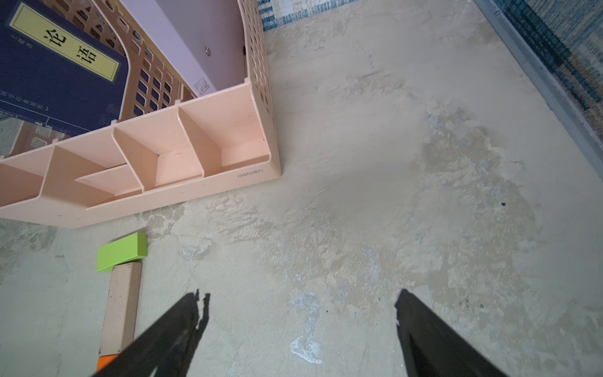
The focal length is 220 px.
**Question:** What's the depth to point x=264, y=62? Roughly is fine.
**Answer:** It's roughly 332 mm from the lens.

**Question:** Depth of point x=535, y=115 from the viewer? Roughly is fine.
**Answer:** Roughly 250 mm.

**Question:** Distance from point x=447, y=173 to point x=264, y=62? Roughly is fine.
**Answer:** Roughly 289 mm.

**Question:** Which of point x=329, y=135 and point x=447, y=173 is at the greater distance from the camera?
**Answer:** point x=329, y=135

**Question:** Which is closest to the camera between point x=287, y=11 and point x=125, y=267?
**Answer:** Point x=125, y=267, by the look of it.

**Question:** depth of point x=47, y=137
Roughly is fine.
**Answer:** Roughly 309 mm.

